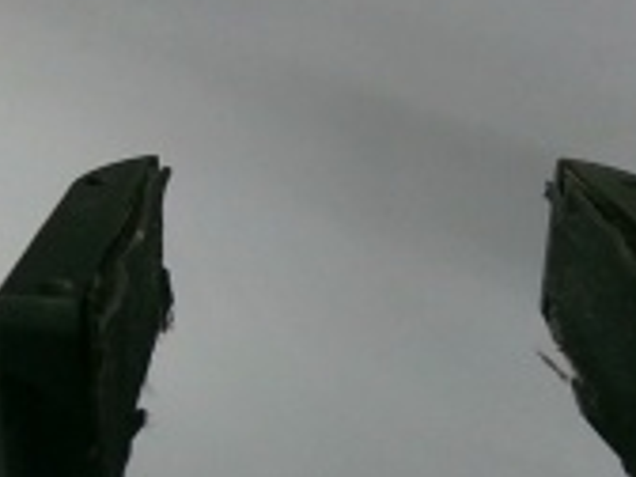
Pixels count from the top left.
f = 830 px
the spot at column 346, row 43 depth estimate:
21 centimetres.
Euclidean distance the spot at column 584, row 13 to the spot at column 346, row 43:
6 centimetres.
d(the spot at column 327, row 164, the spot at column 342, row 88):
2 centimetres.
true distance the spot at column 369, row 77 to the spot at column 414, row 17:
2 centimetres.
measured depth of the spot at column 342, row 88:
21 centimetres.
